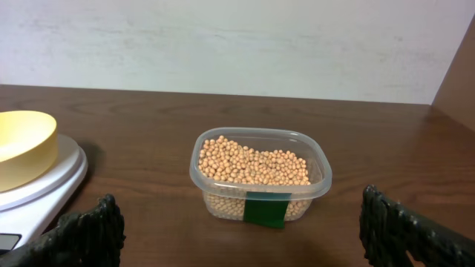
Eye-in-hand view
**Going by the picture, should the pale yellow bowl @ (x=25, y=152) be shifted left or right to make it less off-centre?**
right

**To bring the pale yellow bowl @ (x=25, y=152) to the middle of the view, should the image content be dragged right or left?**
right

